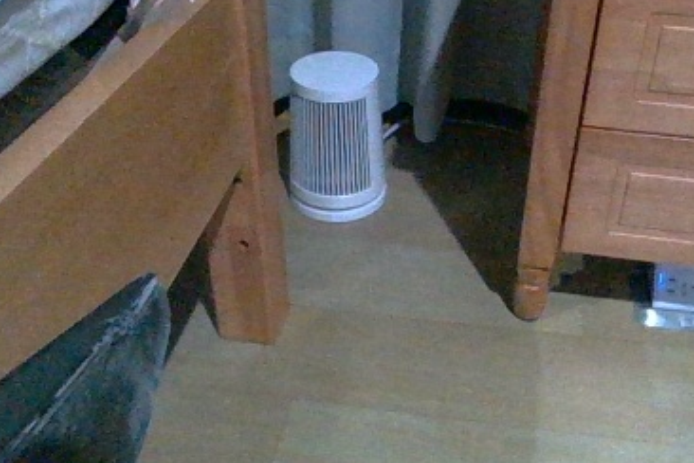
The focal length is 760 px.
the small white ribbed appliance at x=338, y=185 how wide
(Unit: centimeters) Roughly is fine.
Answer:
roughly 12 cm
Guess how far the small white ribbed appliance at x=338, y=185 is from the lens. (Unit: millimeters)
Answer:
Maybe 976 mm.
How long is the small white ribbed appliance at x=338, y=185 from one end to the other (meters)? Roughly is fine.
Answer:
Somewhere around 0.22 m.
